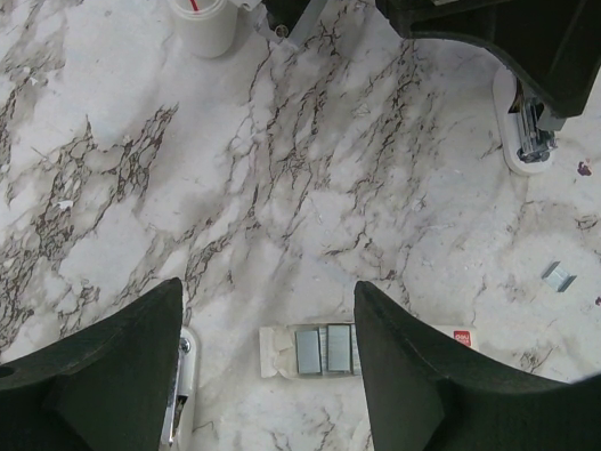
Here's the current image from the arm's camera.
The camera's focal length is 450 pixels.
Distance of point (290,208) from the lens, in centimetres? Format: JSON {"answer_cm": 27.4}
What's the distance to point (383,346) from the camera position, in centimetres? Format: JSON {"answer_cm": 10.3}
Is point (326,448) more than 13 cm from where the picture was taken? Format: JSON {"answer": true}
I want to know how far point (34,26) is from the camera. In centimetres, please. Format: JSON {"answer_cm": 29.2}
